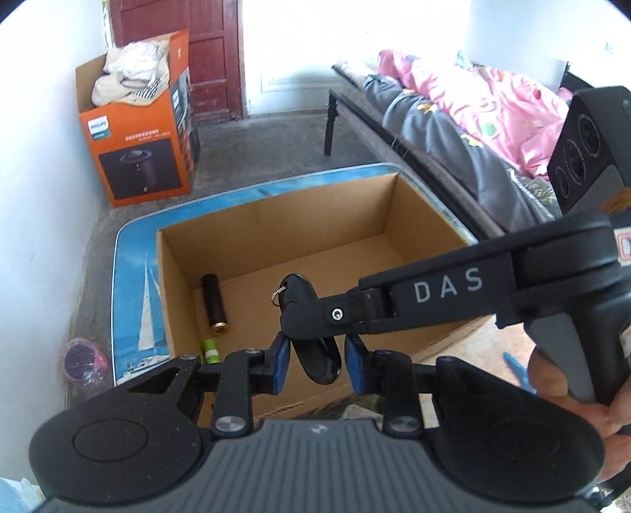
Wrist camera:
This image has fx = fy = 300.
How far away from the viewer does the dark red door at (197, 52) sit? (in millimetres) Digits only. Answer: 1327
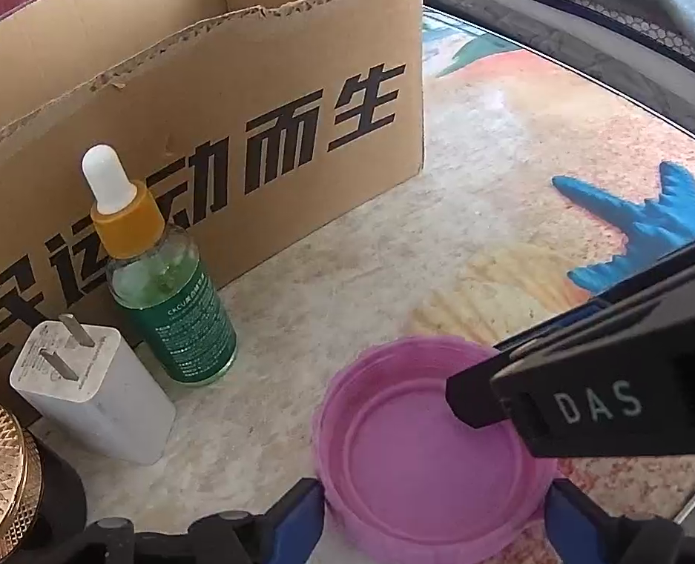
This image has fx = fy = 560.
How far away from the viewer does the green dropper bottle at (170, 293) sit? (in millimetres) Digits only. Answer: 173
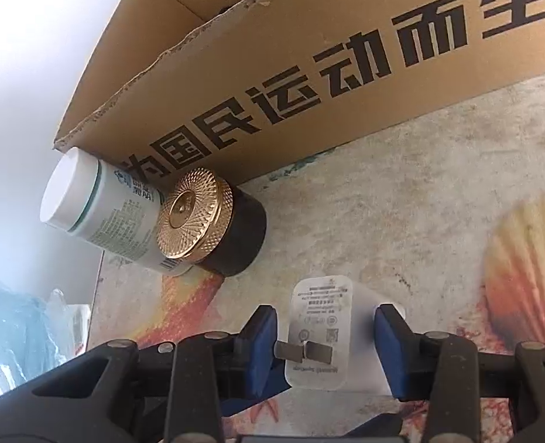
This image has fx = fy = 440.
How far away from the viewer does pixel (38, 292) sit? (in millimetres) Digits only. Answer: 836
